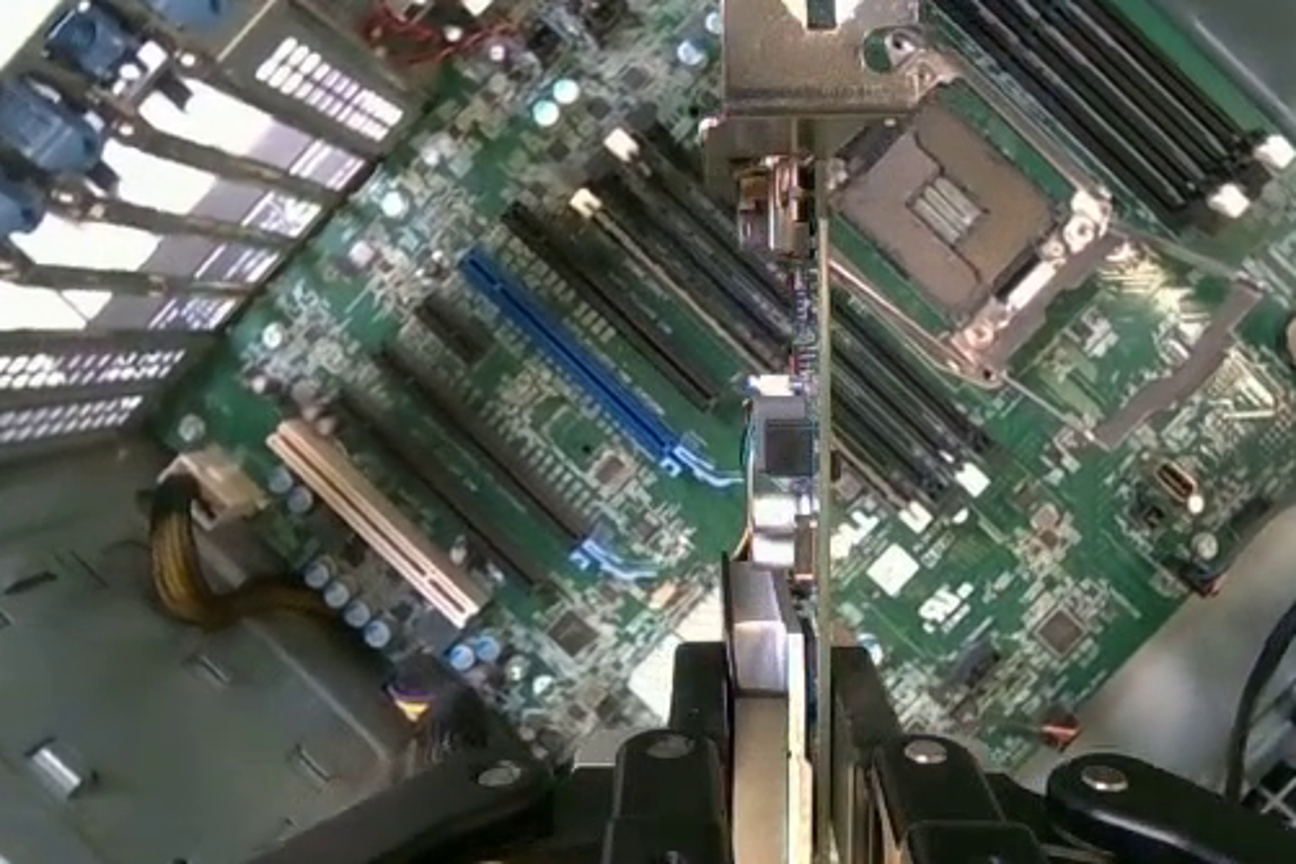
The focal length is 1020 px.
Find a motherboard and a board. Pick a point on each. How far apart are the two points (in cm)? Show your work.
Motherboard: pixel (505, 353), depth ~ 32.9 cm
Board: pixel (1046, 572), depth ~ 32.4 cm
Difference in the image plane ~ 18.7 cm
Depth difference = 32.9 - 32.4 = 0.5 cm
Total distance = sqrt(difference in the image plane**2 + depth difference**2) = sqrt(18.7**2 + 0.5**2) = 18.7 cm
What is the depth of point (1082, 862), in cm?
9.6
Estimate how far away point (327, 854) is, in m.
0.087
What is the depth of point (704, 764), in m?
0.104
